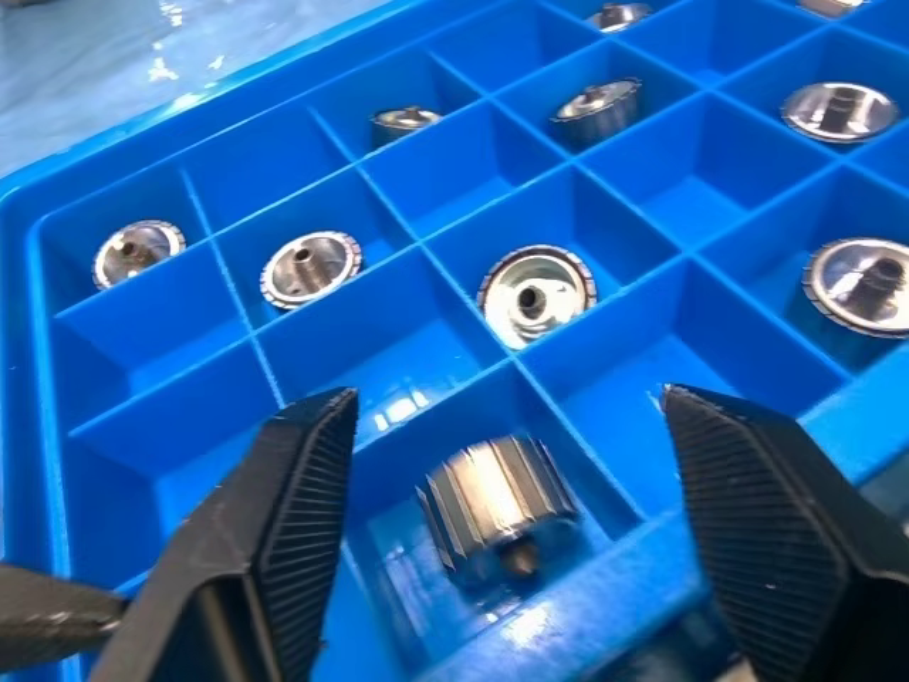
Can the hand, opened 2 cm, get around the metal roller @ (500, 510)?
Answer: no
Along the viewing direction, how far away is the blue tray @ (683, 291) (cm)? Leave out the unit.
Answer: 15.9
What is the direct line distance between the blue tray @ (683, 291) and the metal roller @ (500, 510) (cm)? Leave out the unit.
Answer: 8.3
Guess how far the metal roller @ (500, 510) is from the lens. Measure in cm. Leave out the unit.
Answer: 12.7
